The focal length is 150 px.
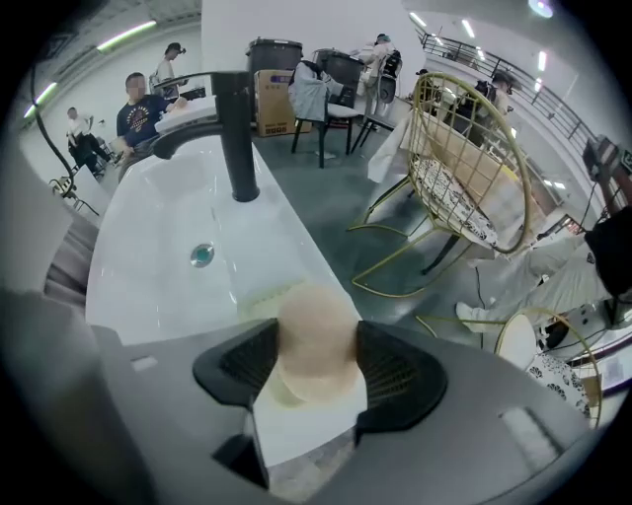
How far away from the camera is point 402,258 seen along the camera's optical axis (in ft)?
2.89

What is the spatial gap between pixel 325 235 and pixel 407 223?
685 millimetres

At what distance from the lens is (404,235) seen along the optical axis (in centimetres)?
97.2

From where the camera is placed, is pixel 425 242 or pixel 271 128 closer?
pixel 425 242

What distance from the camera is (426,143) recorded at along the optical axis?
468 millimetres

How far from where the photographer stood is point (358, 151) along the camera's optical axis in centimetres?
143.1

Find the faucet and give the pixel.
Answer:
(234, 133)

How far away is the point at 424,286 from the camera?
2.675 ft

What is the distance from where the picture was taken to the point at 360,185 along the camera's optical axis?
1122 mm

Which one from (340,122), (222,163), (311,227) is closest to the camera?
(222,163)

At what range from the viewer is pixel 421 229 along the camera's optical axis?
104.4 cm

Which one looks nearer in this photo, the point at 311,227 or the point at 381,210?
the point at 311,227

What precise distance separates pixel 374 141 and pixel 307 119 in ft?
4.33

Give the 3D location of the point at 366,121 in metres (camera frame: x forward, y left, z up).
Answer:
(1.104, -0.449, 1.187)

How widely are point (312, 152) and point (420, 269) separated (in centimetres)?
131.5

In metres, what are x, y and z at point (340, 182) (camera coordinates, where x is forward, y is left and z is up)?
(1.089, -0.166, 0.510)

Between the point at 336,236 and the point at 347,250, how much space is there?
0.10 m

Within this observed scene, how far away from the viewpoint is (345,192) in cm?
104.4
